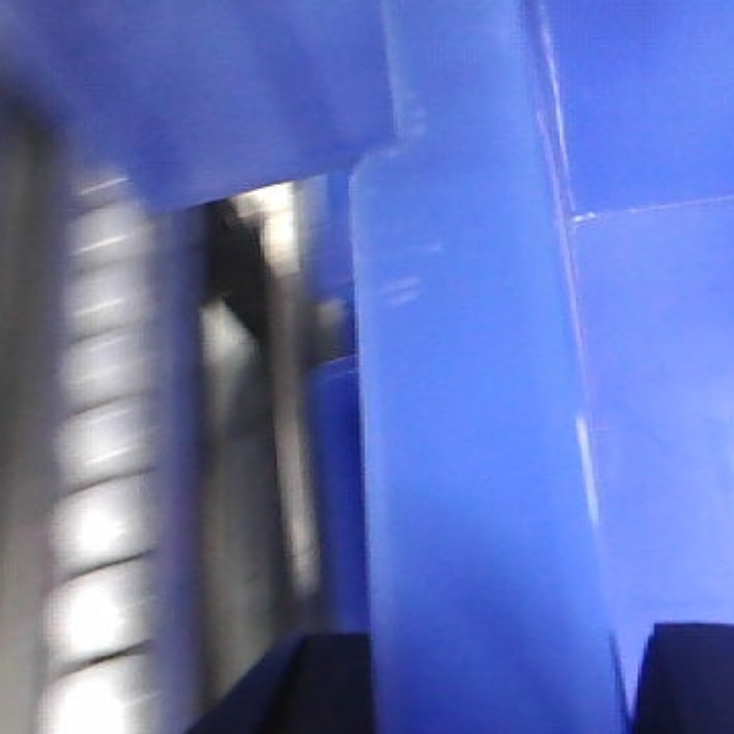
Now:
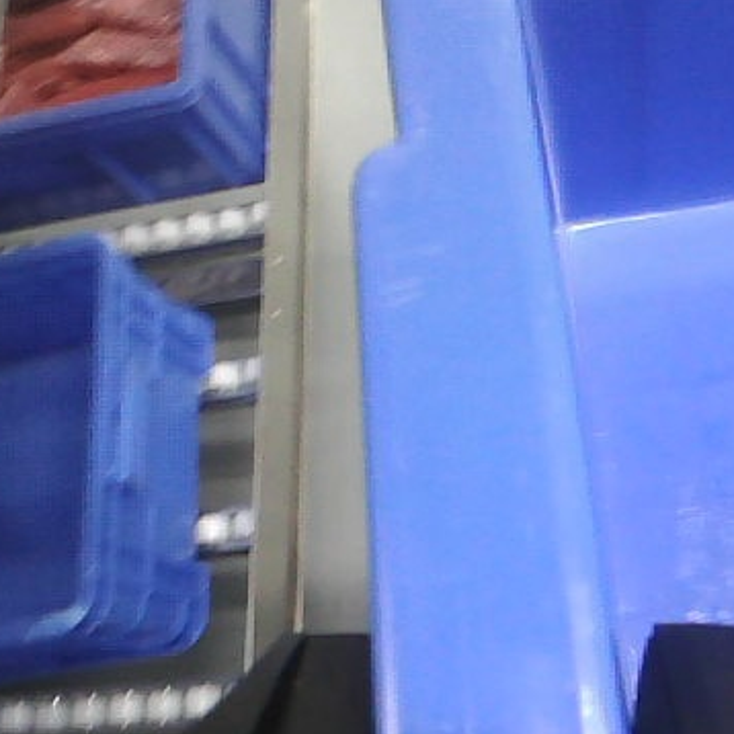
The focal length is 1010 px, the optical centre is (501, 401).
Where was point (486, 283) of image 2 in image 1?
[484, 271]
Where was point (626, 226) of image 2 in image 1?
[626, 217]
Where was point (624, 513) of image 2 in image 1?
[624, 506]
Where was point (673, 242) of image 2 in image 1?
[674, 233]
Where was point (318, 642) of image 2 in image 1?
on the gripper
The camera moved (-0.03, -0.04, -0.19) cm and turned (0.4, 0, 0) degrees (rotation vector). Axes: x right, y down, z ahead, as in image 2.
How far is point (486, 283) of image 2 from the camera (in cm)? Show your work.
Match in image 1: (484, 271)
Lens distortion: small
Without the rotation = (484, 271) rotated by (-0.4, 0, 0) degrees = (484, 278)
Parallax in y = 278 − 283 = -5 px, too small to triangulate
Depth by eye ≈ 11.4 cm
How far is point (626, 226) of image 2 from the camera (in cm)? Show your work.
Match in image 1: (626, 217)
Lens distortion: small
Without the rotation = (626, 217) rotated by (-0.4, 0, 0) degrees = (626, 224)
Parallax in y = 224 − 226 = -2 px, too small to triangulate
Depth by eye ≈ 31.5 cm
